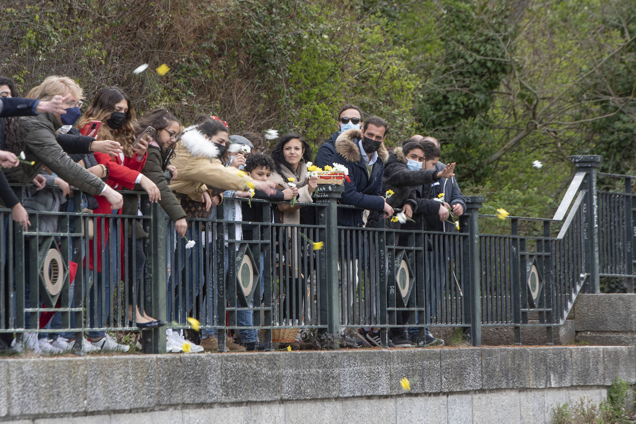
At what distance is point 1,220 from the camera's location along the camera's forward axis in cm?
905

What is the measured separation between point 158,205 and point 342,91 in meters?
18.3

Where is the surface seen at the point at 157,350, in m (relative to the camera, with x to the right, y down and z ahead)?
(-1.08, 0.93, 10.58)

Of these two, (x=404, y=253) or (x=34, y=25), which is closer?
(x=404, y=253)

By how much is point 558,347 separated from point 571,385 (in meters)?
0.45

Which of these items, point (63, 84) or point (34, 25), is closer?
point (63, 84)

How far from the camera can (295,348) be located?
1317cm

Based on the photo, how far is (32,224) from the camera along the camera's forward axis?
9461mm

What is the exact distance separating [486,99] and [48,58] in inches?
694

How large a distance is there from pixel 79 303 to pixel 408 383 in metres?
4.08

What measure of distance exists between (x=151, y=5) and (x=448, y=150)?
1446 cm

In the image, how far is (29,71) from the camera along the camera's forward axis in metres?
19.8

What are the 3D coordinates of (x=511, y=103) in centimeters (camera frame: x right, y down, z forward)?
(460, -258, 3759)

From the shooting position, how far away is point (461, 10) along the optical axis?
3659cm

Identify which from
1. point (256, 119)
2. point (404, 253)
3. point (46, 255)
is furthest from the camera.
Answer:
point (256, 119)

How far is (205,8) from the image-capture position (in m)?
25.2

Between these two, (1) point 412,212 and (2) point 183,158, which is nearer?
(2) point 183,158

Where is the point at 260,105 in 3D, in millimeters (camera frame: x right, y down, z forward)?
(-954, -1777, 26375)

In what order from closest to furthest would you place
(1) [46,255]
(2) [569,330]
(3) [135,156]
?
1. (1) [46,255]
2. (3) [135,156]
3. (2) [569,330]

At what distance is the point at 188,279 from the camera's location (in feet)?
36.1

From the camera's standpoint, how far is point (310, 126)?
89.6 feet

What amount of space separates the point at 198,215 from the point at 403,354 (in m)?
2.18

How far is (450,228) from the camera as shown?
1611 centimetres
